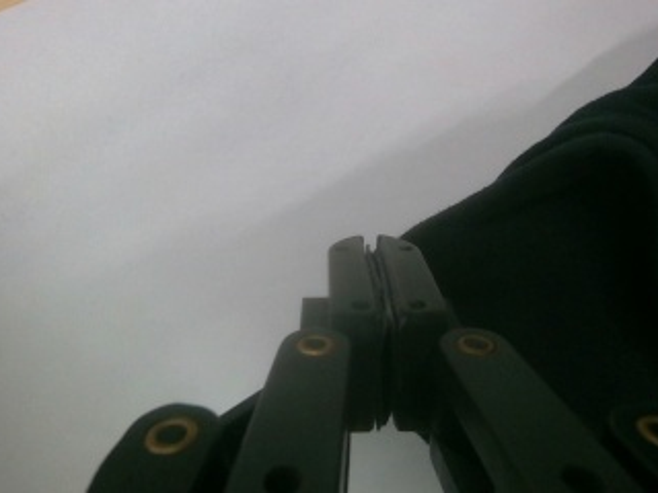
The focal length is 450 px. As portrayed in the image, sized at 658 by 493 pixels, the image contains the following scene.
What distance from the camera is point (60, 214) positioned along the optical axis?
18.2 centimetres

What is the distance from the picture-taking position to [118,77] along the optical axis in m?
0.206

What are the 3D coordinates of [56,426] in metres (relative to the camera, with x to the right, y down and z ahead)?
(-0.097, 0.064, 0.157)

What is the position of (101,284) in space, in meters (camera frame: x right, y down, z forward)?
(-0.089, 0.015, 0.174)

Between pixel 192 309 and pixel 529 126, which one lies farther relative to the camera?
pixel 529 126

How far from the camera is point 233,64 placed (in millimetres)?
213

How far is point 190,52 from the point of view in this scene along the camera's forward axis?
213mm

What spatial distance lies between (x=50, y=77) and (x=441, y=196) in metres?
0.187

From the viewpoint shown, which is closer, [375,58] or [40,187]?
[40,187]

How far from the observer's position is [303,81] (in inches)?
8.36

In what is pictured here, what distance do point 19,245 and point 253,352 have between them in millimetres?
104

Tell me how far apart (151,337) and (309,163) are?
97mm

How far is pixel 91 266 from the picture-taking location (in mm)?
176

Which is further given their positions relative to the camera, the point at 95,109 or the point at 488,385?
the point at 95,109

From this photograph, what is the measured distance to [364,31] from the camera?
0.225m

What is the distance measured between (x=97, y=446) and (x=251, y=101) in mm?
154

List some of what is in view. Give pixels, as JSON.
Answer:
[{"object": "black fabric", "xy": [609, 255]}]

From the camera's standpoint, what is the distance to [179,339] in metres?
0.169
